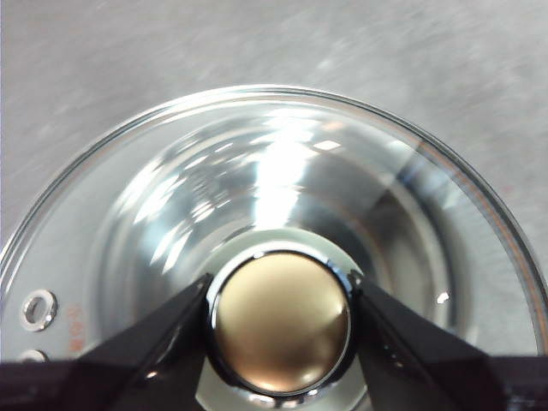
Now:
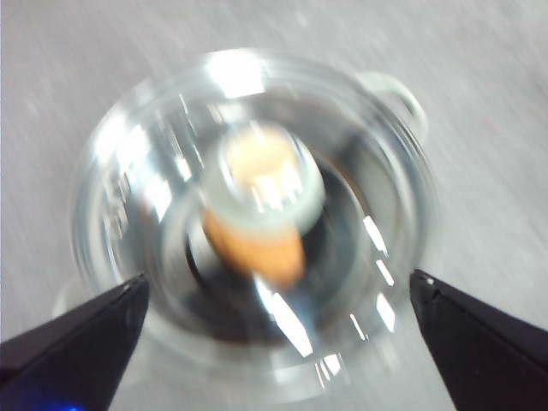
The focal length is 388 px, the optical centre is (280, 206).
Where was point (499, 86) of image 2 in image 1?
[517, 153]
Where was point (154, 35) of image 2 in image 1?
[180, 70]
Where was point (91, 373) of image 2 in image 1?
on the gripper
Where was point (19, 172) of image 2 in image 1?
[26, 197]
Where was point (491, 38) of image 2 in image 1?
[510, 104]
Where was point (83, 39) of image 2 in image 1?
[107, 67]
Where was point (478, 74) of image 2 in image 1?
[497, 139]
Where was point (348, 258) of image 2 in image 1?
hidden
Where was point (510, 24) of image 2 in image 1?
[529, 93]
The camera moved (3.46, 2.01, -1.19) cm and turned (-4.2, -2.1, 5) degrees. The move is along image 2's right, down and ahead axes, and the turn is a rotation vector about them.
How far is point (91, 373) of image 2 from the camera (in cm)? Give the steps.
Same point in image 1: it moves with the camera, so can't triangulate
Depth: about 9.8 cm
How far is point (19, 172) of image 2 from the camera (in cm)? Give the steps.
Same point in image 1: (26, 197)
Lens distortion: small
Without the rotation = (26, 197) rotated by (4.2, 2.1, -5) degrees = (44, 190)
Disparity in x = 44 - 19 = 25 px
Pixels from centre = 44 - 280 = -236 px
Depth = (focal length * move right - pixels from centre * move ahead) / disparity = (388 * 3.46 - (-236) * (-1.19)) / 25 = (1342.48 - 280.84) / 25 = 1061.64 / 25 = 42.5 cm
